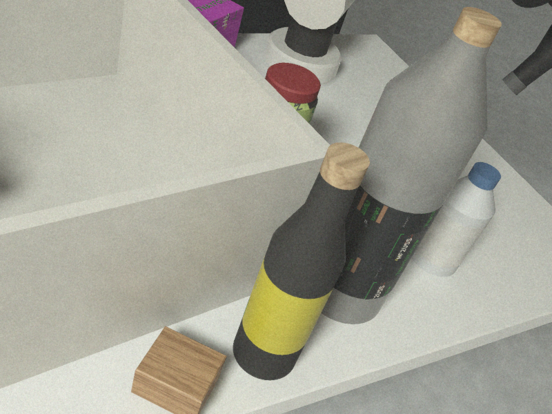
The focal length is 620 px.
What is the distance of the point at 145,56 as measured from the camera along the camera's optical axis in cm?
74.4

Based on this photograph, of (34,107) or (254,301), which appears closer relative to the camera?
(254,301)

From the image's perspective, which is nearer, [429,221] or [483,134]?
[483,134]

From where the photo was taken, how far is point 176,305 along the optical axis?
54.1cm

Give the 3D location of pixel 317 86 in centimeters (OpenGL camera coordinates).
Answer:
(4.3, 12.5, -64.3)

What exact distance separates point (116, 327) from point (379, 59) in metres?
0.734

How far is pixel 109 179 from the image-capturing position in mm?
672

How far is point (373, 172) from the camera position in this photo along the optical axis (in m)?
0.508

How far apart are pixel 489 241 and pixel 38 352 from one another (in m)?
0.546

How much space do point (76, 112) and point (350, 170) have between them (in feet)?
1.489

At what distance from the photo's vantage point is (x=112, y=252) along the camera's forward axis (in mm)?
441

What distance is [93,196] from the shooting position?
0.648 meters

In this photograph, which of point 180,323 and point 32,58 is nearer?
point 180,323

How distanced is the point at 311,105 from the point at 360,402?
35.21 inches

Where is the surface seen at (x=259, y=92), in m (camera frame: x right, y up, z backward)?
(-0.016, 0.106, -0.575)

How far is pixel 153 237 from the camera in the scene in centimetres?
45.5

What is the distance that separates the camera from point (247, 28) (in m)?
1.154
